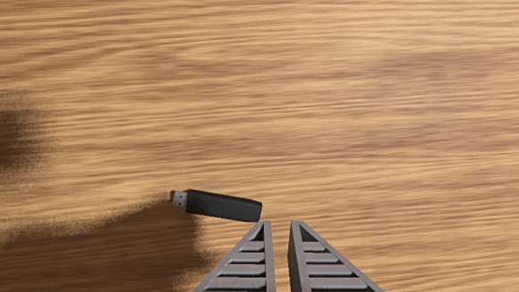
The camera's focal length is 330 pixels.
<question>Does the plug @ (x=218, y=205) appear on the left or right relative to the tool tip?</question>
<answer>Looks like left.</answer>
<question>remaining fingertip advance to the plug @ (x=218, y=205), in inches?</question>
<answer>It's 1.9 inches.</answer>
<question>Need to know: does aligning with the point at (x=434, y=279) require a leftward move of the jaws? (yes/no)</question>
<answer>No</answer>
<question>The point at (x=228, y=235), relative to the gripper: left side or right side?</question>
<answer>Left, that's it.</answer>
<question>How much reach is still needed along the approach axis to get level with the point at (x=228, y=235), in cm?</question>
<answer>5.0 centimetres ahead.</answer>
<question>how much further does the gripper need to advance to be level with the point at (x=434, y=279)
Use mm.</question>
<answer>Approximately 48 millimetres.</answer>
